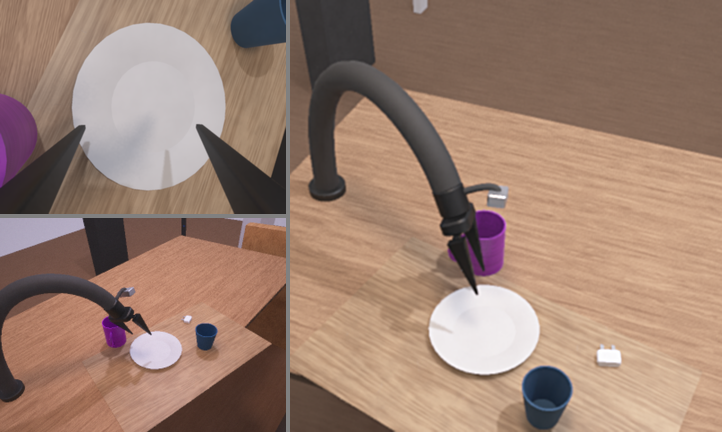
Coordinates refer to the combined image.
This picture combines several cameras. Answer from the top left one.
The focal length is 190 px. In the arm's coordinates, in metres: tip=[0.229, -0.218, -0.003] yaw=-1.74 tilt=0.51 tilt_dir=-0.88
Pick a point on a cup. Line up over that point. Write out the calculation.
Cup: at (260, 24)
Spot straight below the gripper: (118, 119)
Offset right in the image ≈ 0.184 m
Offset up in the image ≈ 0.127 m
Image right, in the arm's axes = (cos(yaw), sin(yaw)) = (cos(-1.74), sin(-1.74)) = (-0.168, -0.986)
Image up, in the arm's axes = (-sin(yaw), cos(yaw)) = (0.986, -0.168)
Move = offset right * image right + offset up * image up = 0.184 * (-0.168, -0.986) + 0.127 * (0.986, -0.168) = (0.094, -0.203) m
Target = tip + move = (0.229, -0.218) + (0.094, -0.203) = (0.323, -0.421) m
Distance to move = sqrt(0.094^2 + (-0.203)^2) = 0.224 m
Lined up already (within 0.02 m)? 0.224 >= 0.02, so no
